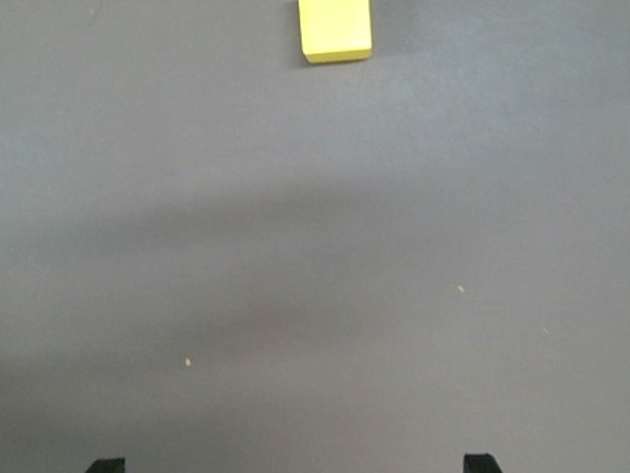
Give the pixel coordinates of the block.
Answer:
(334, 16)

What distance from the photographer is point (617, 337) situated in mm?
476

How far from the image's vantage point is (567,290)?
1.550ft

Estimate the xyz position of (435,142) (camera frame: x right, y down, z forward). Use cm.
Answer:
(9.7, -7.5, 46.1)

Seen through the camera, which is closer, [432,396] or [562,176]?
[562,176]

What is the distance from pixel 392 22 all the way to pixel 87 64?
0.25 metres

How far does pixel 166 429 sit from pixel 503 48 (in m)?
0.44

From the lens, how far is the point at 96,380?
1.699ft

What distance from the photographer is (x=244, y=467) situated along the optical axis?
522 millimetres

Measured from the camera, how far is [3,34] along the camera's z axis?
0.47 m

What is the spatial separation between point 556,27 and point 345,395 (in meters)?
0.35

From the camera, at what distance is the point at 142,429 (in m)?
0.52

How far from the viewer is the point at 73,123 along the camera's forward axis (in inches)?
18.95

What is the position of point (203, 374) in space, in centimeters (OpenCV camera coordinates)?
(-9.9, 12.4, 50.9)

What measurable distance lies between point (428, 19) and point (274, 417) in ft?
1.18

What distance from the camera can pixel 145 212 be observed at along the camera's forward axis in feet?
1.60

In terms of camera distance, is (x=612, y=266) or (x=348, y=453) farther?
(x=348, y=453)

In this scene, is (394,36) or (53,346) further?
(53,346)
